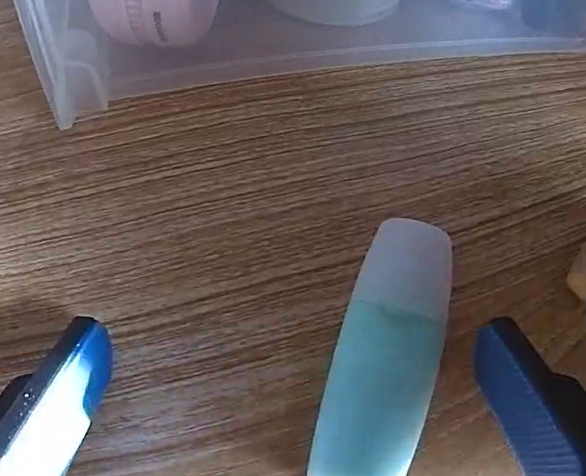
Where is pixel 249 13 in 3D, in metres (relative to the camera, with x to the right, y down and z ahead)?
(-0.013, -0.069, 0.145)

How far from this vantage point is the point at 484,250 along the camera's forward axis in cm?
14.4

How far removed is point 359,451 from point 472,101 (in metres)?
0.134

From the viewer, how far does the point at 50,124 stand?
6.22 inches

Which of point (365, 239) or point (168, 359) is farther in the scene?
point (365, 239)

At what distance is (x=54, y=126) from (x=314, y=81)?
0.093 metres

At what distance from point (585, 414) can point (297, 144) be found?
0.116 m

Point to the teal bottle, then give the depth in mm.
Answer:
[388,364], 108 mm

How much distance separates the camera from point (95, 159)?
0.152 meters

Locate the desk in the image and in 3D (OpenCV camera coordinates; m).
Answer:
[210, 182], at (-0.025, -0.016, 0.150)

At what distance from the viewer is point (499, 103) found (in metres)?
0.179

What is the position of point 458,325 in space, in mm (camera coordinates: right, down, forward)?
(44, 24, 131)

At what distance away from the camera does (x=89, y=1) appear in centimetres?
12.2

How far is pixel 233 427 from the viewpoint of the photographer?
4.48 inches

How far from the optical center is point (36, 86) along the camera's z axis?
16.8 cm

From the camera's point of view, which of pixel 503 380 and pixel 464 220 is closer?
pixel 503 380

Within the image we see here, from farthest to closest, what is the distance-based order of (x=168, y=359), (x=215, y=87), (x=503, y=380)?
(x=215, y=87) > (x=168, y=359) > (x=503, y=380)

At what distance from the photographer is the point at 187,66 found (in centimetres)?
15.7

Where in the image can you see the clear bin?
(334,42)

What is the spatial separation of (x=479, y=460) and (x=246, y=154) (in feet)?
0.366
